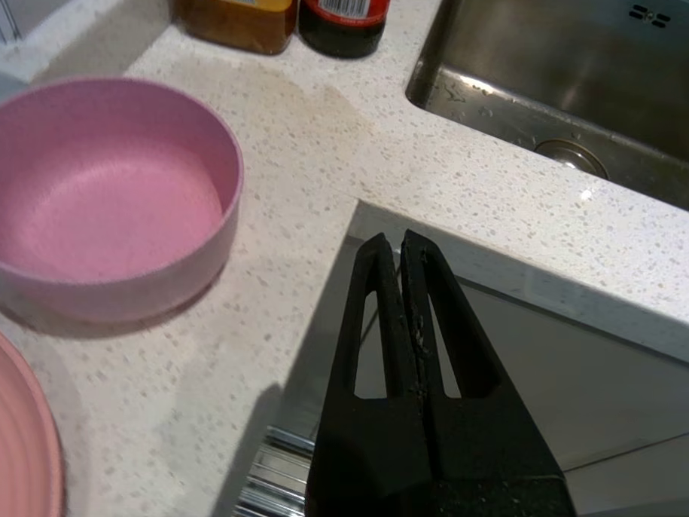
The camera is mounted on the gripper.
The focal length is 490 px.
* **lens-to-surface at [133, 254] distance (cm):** 26
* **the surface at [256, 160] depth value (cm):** 31
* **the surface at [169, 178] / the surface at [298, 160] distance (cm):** 8
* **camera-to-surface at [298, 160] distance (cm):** 32
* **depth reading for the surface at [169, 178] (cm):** 29
